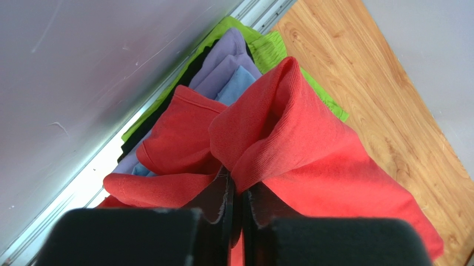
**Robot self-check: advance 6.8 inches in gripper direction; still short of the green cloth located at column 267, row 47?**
Yes.

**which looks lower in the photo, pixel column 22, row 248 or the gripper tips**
Pixel column 22, row 248.

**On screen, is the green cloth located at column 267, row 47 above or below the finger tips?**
Above.

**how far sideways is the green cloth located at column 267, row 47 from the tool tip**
3.7 centimeters right.

